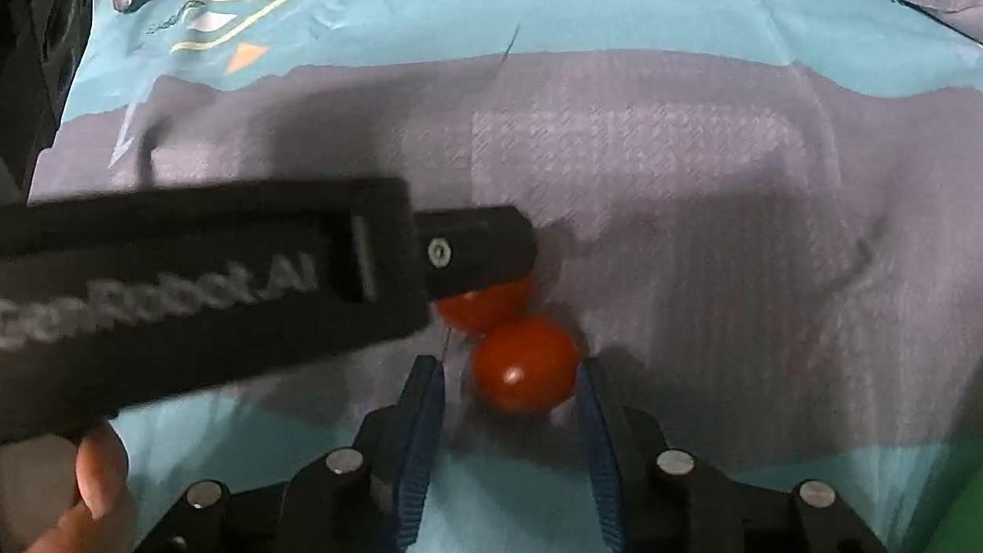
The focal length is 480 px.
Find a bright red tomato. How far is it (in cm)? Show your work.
Pixel: (523, 366)
Edge pixels: (525, 316), (525, 412)
Size in the image = 412 - 316 = 96 px
Physical size ≈ 2.6 cm
Distance from the camera = focal length × physical size / size in the image = 480 × 2.6 / 96 = 13.0 cm
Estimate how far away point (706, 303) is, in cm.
12.5
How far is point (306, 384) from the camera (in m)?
0.147
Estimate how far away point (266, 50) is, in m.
0.248
